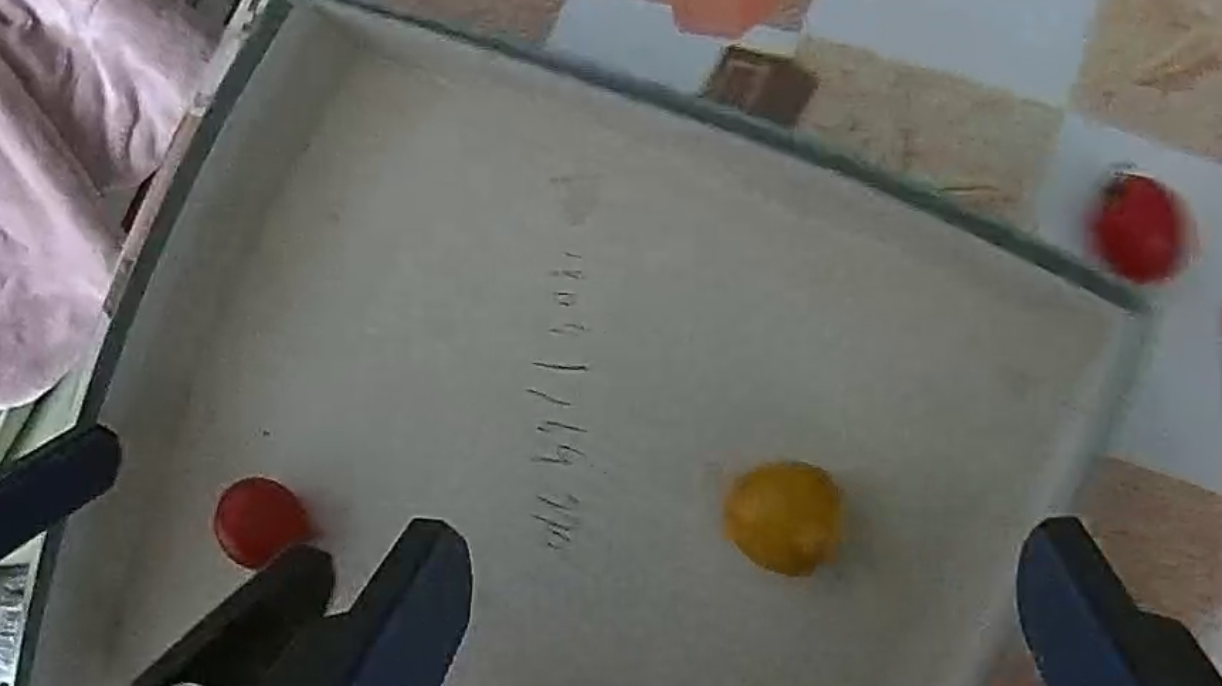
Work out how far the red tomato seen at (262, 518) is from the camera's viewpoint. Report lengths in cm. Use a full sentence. The estimated depth of the red tomato seen at (262, 518) from the camera is 17.3 cm.
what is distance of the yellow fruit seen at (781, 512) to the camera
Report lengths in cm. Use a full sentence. In this image, the depth of the yellow fruit seen at (781, 512) is roughly 14.6 cm.
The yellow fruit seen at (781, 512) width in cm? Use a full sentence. The real-world width of the yellow fruit seen at (781, 512) is close to 2.0 cm.
